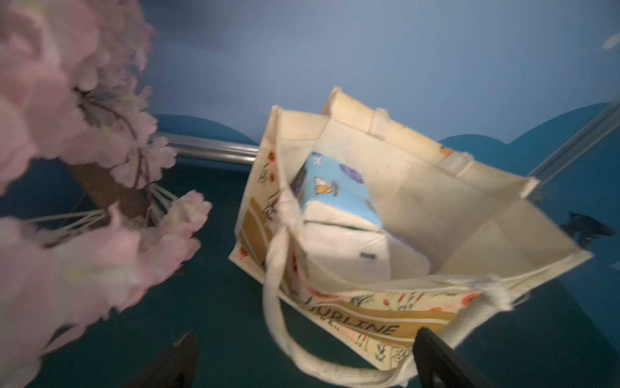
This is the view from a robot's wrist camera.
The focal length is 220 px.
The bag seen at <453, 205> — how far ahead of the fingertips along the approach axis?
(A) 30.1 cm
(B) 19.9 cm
B

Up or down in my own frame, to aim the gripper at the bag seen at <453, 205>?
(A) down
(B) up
A

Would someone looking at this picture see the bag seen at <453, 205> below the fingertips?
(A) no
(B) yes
A

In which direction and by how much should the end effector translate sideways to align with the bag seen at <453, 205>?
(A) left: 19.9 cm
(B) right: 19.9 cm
B

